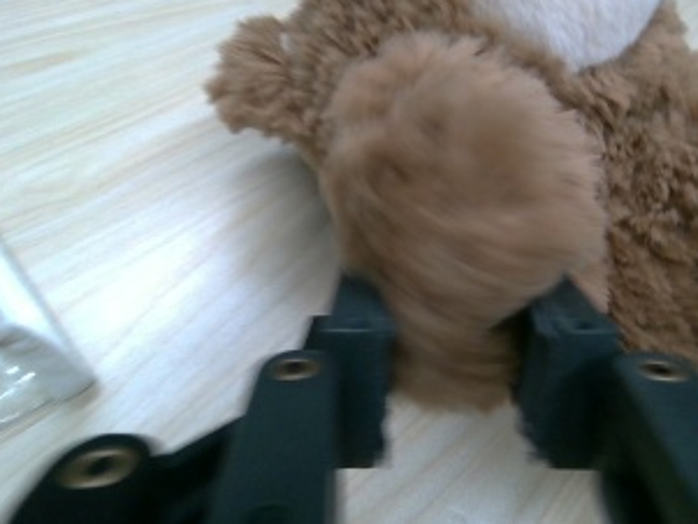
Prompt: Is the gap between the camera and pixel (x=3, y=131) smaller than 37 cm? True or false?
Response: true

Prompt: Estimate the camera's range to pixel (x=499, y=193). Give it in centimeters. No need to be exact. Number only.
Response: 8

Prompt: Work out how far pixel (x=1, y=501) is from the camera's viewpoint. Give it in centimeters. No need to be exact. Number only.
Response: 15

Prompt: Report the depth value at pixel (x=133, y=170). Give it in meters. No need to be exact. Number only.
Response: 0.21

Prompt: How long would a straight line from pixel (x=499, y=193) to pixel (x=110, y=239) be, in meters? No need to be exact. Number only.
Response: 0.15

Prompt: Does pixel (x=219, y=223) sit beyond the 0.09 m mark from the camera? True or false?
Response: true

